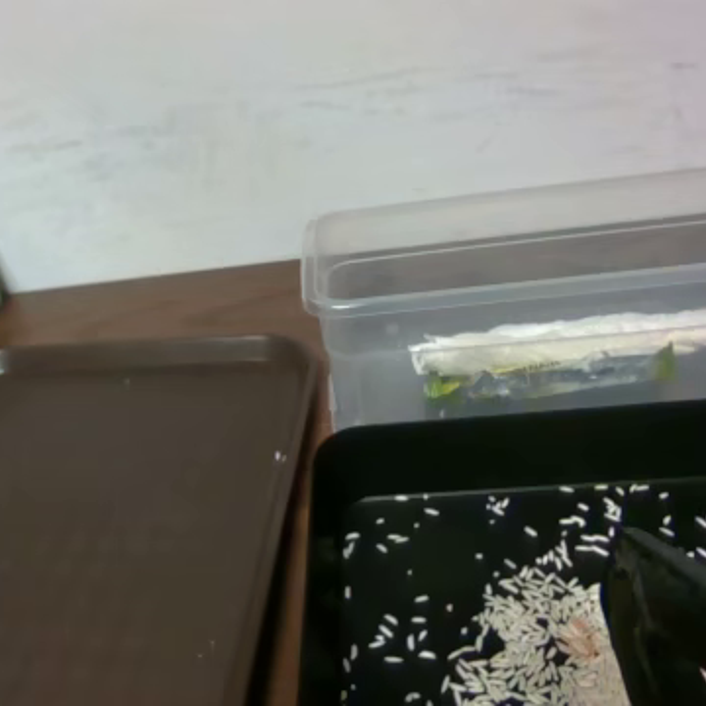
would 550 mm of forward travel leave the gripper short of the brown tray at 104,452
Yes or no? No.
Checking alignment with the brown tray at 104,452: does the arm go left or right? I'd say left.
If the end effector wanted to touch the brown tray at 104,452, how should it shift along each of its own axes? The gripper should go 113 mm to the left, 155 mm down and 268 mm forward.
